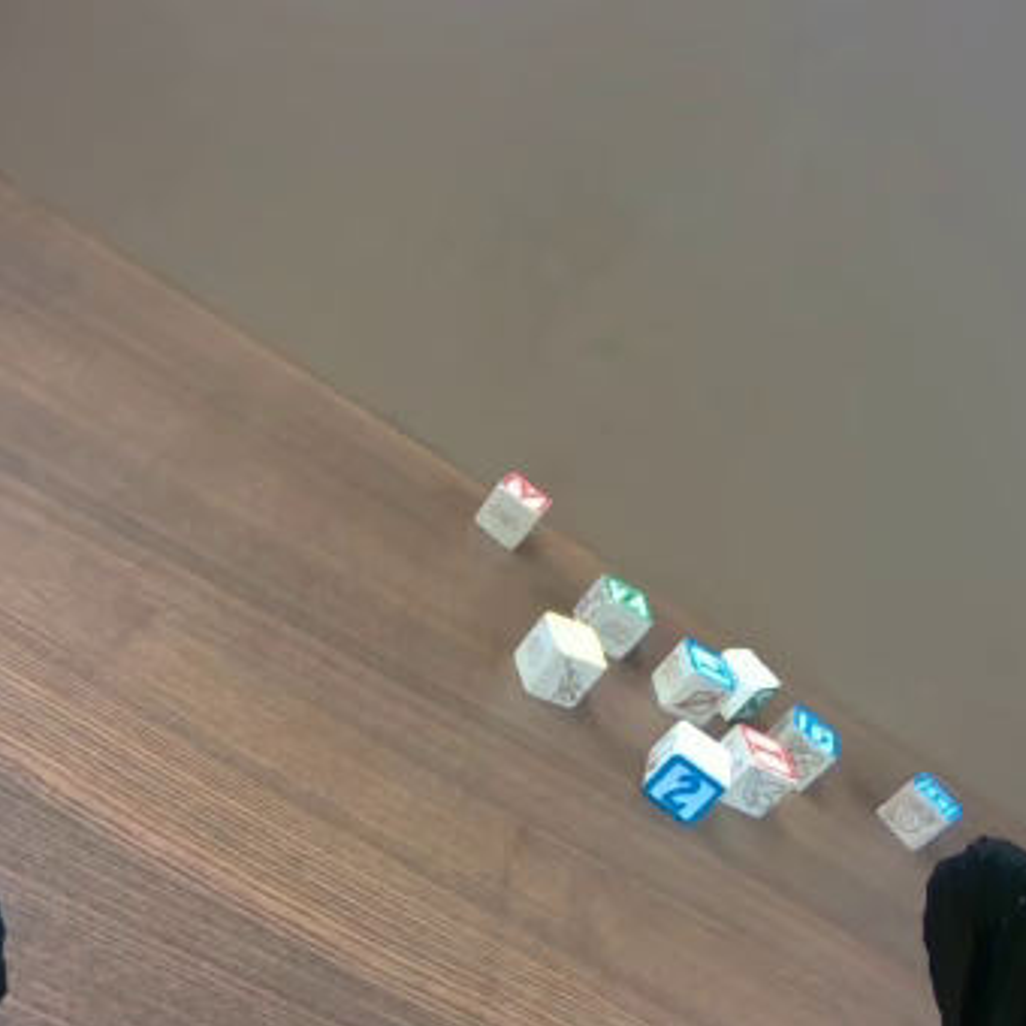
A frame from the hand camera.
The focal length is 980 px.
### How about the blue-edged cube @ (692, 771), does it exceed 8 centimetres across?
no

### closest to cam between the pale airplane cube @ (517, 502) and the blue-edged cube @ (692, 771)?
the blue-edged cube

